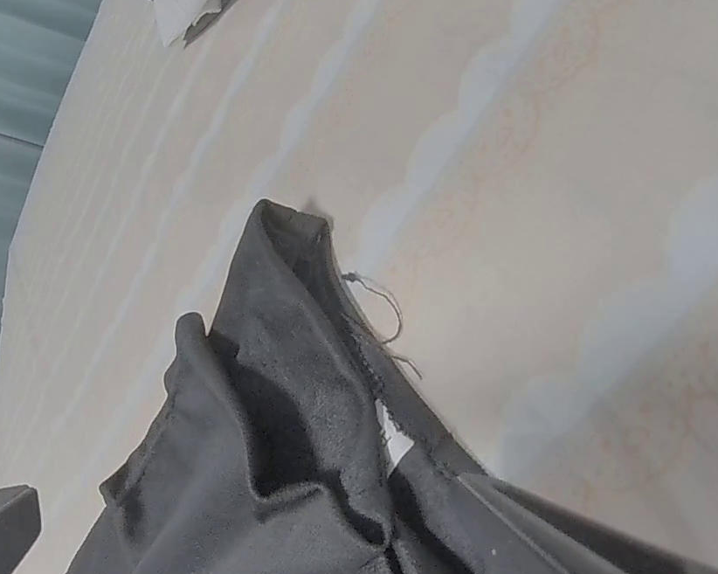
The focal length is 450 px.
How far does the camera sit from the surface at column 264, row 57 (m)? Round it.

about 0.22 metres

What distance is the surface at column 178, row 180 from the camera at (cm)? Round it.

about 27 centimetres

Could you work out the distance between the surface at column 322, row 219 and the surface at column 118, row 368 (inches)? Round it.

about 8 inches

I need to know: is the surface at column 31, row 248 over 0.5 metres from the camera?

yes

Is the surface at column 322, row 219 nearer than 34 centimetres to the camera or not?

yes

